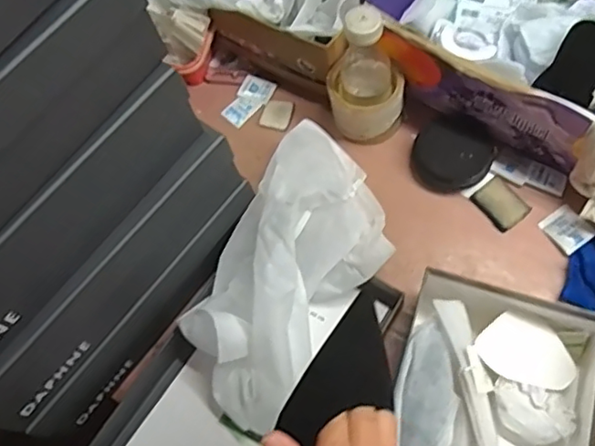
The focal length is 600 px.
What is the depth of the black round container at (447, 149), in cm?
72.0
